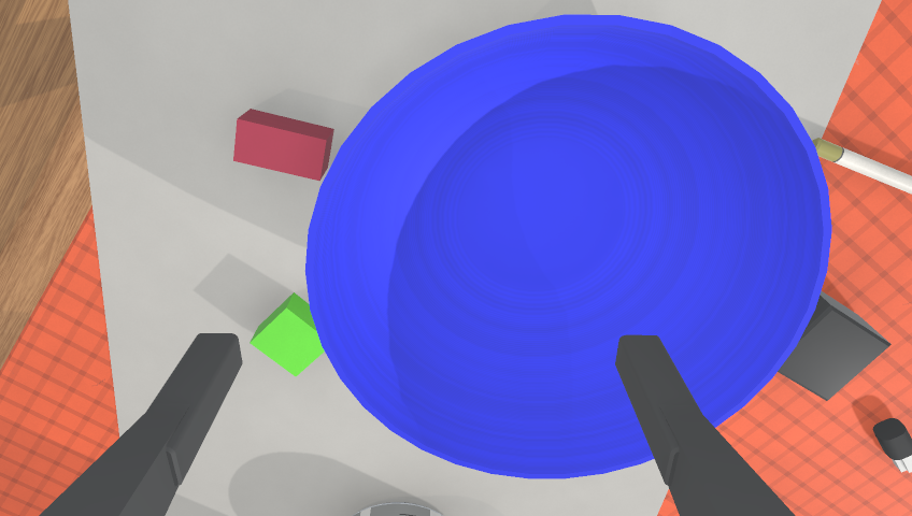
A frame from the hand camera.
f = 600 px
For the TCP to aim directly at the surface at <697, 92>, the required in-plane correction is 10 cm to the right and 3 cm up.
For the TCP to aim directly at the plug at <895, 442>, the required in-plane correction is 26 cm to the right and 17 cm down.
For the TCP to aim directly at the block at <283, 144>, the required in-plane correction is 7 cm to the left and 1 cm up.
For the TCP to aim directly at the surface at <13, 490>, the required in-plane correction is 27 cm to the left and 22 cm down.
